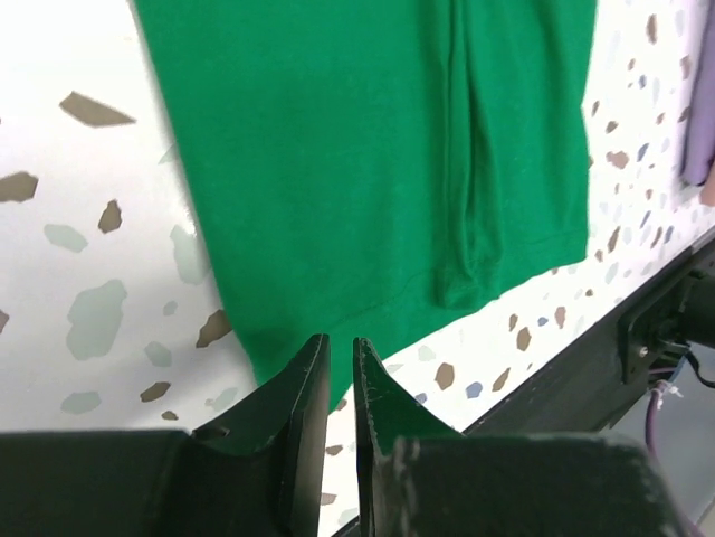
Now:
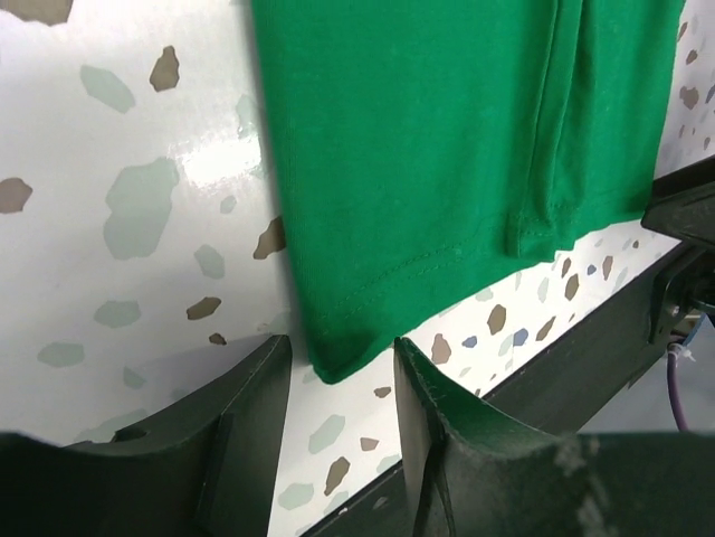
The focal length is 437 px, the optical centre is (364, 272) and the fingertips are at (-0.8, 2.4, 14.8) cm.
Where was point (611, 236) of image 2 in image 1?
[559, 288]
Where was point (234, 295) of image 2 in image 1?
[181, 379]
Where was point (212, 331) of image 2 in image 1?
[164, 409]
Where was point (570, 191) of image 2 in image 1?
[490, 247]
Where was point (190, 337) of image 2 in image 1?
[145, 416]
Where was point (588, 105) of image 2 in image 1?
[492, 175]
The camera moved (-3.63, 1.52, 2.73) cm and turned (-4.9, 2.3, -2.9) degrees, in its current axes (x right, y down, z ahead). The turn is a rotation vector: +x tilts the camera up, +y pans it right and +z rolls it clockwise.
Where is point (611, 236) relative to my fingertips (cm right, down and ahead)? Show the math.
Same point in image 1: (559, 288)
Lens distortion: small
Without the rotation = (559, 288) rotated by (4.9, -2.3, 2.9) degrees = (538, 260)
Disparity in x = 538 - 611 = -73 px
Pixels from centre = 538 - 364 = 174 px
Depth = (focal length · move right - pixels from centre · move ahead) / disparity = (437 · (-3.63) - 174 · 2.73) / (-73) = (-1586.31 - 475.02) / (-73) = -2061.33 / (-73) = 28.2 cm
Right of the camera ≈ 16.1 cm
Down from the camera ≈ -2.3 cm
From the fingertips = (right, down, depth) - fingertips = (16.1, -2.3, 28.2) - (-0.8, 2.4, 14.8) = (16.9, -4.7, 13.4) cm
Would the fingertips close on that exact spot? no
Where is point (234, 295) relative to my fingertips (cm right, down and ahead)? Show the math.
Same point in image 1: (181, 379)
Lens distortion: small
Without the rotation = (181, 379) rotated by (4.9, -2.3, 2.9) degrees = (159, 332)
Disparity in x = 159 - 234 = -75 px
Pixels from centre = 159 - 364 = -205 px
Depth = (focal length · move right - pixels from centre · move ahead) / disparity = (437 · (-3.63) - (-205) · 2.73) / (-75) = (-1586.31 - (-559.65)) / (-75) = -1026.66 / (-75) = 13.7 cm
Right of the camera = (x - centre x) · depth / focal length = (234 - 364) · 13.7 / 437 = -4.1 cm
Down from the camera = (y - centre y) · depth / focal length = (295 - 272) · 13.7 / 437 = 0.7 cm
From the fingertips = (right, down, depth) - fingertips = (-4.1, 0.7, 13.7) - (-0.8, 2.4, 14.8) = (-3.3, -1.7, -1.1) cm
Would the fingertips close on that exact spot? no
